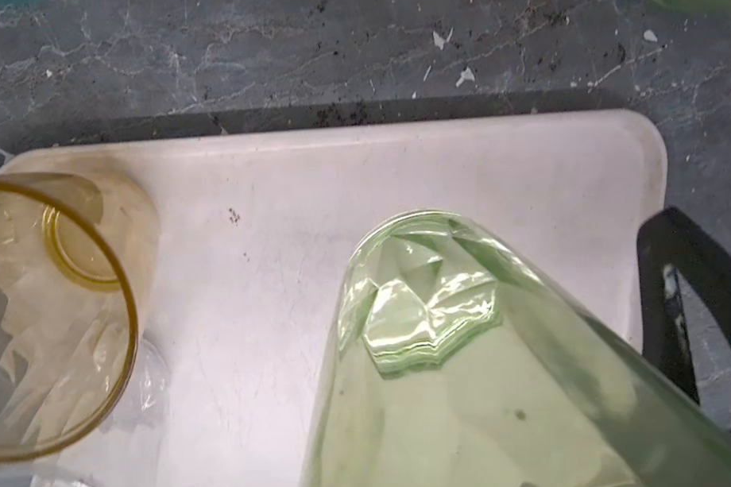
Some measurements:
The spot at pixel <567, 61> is 0.0 cm above the table.
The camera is 30.2 cm above the table.
